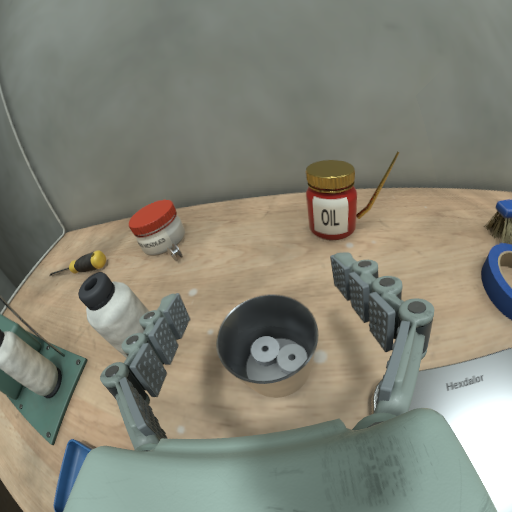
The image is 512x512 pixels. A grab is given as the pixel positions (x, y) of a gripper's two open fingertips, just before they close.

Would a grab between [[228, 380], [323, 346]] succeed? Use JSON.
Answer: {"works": true}

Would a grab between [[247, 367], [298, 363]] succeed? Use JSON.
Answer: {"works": false, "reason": "too_narrow"}

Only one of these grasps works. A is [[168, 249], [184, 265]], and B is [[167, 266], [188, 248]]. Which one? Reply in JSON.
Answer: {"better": "B", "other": "blocked"}

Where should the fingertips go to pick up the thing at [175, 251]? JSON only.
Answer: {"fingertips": [[163, 265], [189, 247]]}

